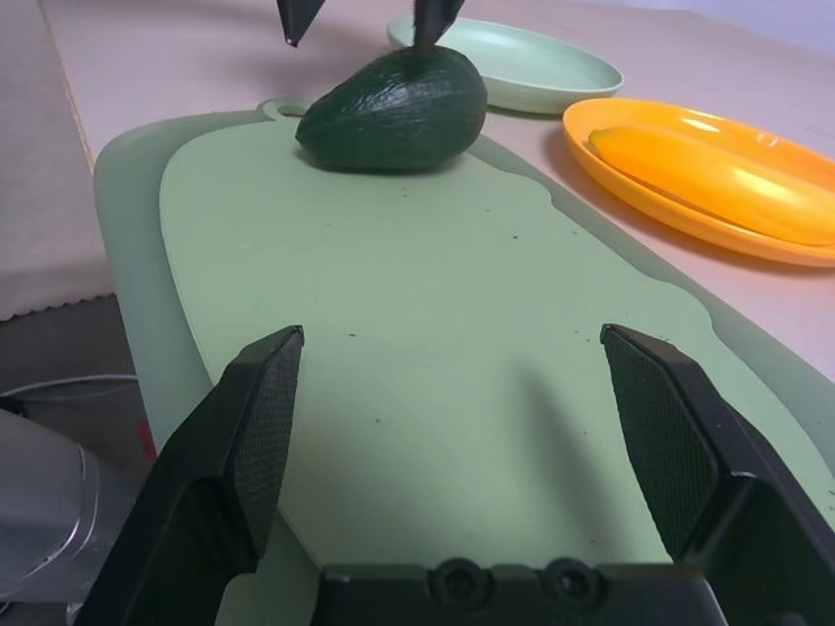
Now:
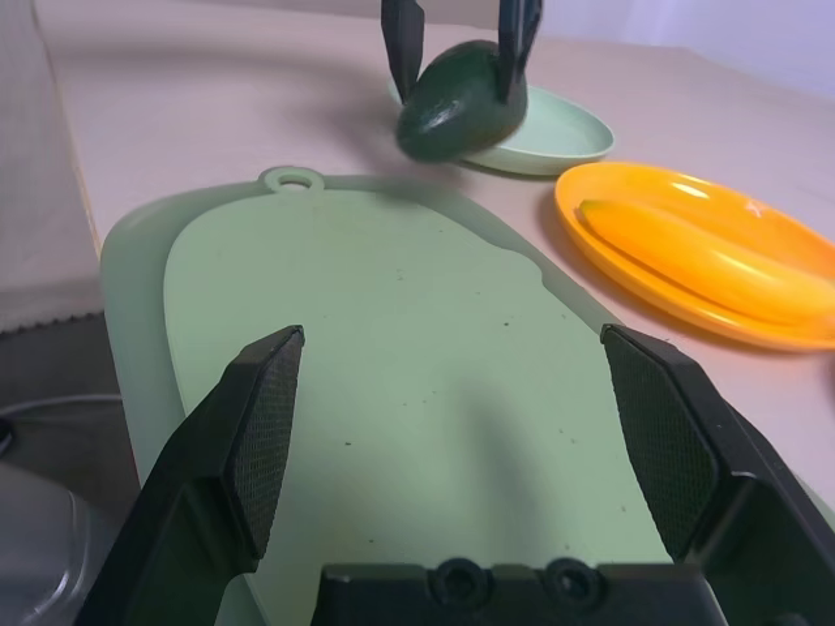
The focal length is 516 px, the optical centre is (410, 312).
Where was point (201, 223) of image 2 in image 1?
[199, 148]
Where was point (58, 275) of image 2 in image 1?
[64, 257]
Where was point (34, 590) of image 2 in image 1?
[46, 538]
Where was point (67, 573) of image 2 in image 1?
[78, 520]
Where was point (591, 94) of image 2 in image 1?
[598, 44]
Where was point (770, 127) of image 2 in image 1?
[785, 75]
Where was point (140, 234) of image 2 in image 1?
[136, 156]
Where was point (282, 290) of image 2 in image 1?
[283, 206]
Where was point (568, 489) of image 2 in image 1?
[584, 386]
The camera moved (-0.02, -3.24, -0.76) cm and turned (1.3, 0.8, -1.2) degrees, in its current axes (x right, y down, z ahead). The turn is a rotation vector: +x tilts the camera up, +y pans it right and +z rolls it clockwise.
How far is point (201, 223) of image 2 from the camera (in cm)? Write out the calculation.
Same point in image 1: (199, 148)
Lens distortion: small
Corrected for the turn = (199, 148) rotated by (-1.3, -0.8, 1.2) degrees = (195, 155)
Parallax in y = 155 - 223 = -68 px
Pixels from centre = 155 - 312 = -157 px
Depth = (focal length · move down - pixels from centre · move ahead) / parallax = (516 · (-3.24) - (-157) · (-0.76)) / (-68) = (-1671.84 - 119.32) / (-68) = -1791.16 / (-68) = 26.3 cm
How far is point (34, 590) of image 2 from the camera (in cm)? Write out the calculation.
Same point in image 1: (46, 538)
Lens distortion: small
Corrected for the turn = (46, 538) rotated by (-1.3, -0.8, 1.2) degrees = (26, 547)
Parallax in y = 547 - 590 = -43 px
Pixels from centre = 547 - 312 = 235 px
Depth = (focal length · move down - pixels from centre · move ahead) / parallax = (516 · (-3.24) - 235 · (-0.76)) / (-43) = (-1671.84 - (-178.6)) / (-43) = -1493.24 / (-43) = 34.7 cm
